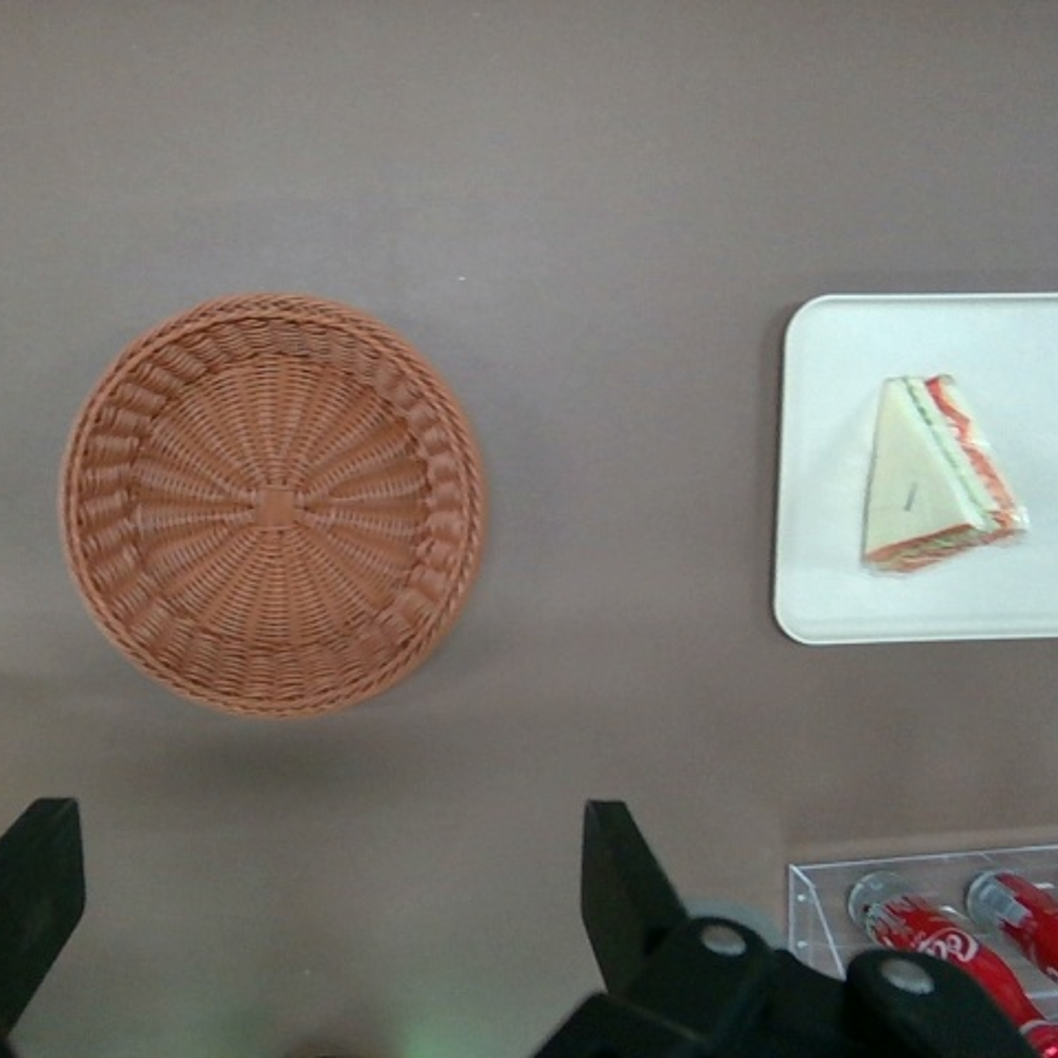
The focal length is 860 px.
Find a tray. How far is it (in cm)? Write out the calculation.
Pixel: (838, 554)
Edges: (936, 294), (936, 640)
Size in the image = 640 - 294 = 346 px
Physical size ≈ 26.7 cm
Distance = focal length · physical size / size in the image = 860 · 26.7 / 346 = 66.4 cm
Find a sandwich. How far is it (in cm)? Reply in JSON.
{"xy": [931, 474], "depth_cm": 59.0}
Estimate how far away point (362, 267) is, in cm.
62.0
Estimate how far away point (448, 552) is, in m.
0.606
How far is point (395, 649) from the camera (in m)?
0.615
